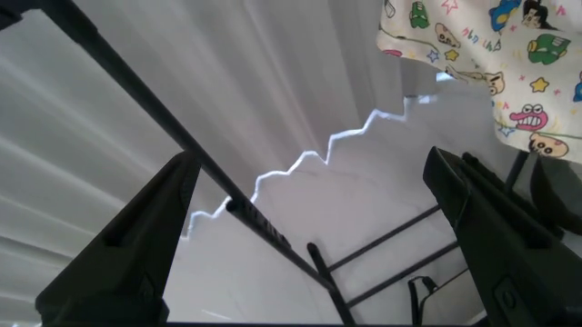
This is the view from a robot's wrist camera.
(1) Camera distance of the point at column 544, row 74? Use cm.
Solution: ~40.5 cm
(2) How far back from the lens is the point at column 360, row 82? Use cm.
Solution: ~125.4 cm
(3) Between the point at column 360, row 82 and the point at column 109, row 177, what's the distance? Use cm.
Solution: ~107.3 cm
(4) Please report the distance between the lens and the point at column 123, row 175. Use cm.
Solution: ~114.5 cm
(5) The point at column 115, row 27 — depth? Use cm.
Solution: ~80.4 cm
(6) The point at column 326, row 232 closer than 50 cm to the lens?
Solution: no
